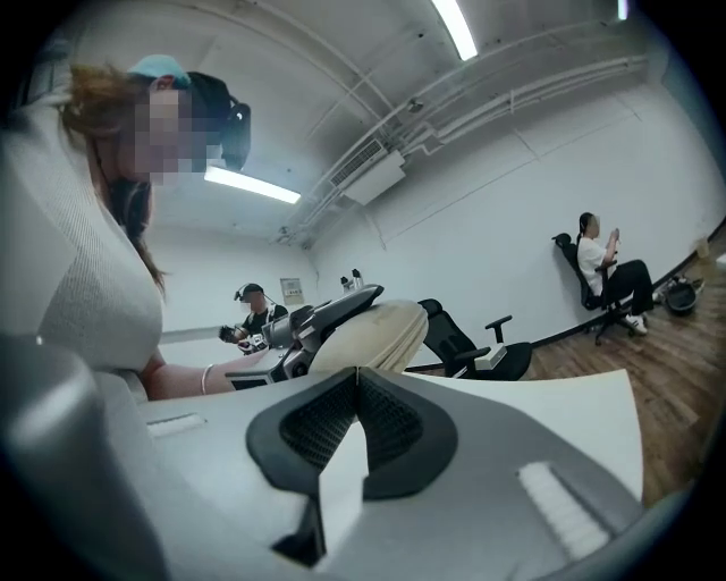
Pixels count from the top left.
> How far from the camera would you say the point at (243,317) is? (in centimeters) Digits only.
227.3
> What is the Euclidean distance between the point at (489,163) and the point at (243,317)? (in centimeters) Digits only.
396.5
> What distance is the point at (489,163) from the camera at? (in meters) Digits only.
1.570
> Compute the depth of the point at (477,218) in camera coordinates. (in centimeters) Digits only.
176.6
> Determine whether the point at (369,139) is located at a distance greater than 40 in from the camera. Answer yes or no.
yes
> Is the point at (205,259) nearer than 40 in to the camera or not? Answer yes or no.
no
